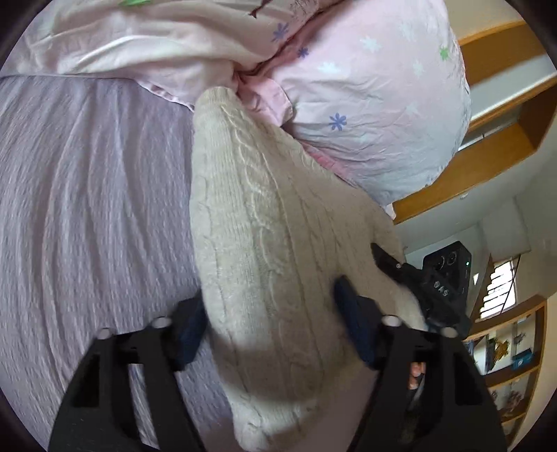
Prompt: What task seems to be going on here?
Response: The gripper seems to be handling a piece of clothing, perhaps to fold it or pick it up.

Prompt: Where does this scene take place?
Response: It takes place on a bed in a bedroom with wooden shelves nearby.

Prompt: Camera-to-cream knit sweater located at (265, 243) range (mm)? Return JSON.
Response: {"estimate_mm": 95}

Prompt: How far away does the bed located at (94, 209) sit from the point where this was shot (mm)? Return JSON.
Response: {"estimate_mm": 82}

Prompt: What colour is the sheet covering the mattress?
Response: Greyish purple

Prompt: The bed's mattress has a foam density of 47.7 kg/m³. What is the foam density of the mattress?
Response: 47.7 kg/m³

